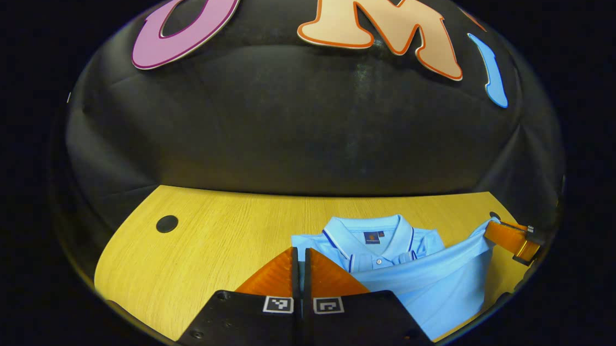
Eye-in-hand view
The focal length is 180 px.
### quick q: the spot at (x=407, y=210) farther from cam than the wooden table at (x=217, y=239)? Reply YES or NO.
YES

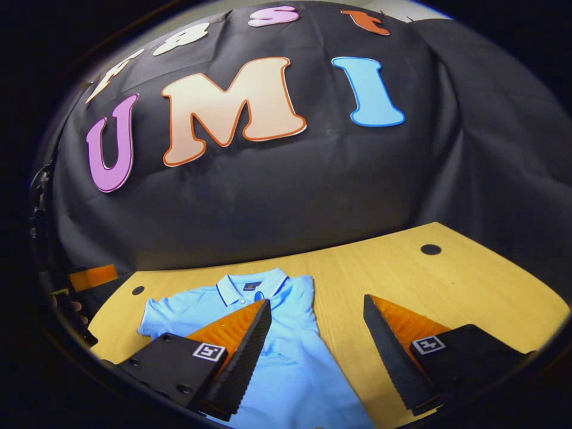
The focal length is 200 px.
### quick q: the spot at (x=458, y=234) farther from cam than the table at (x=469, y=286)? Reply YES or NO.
YES

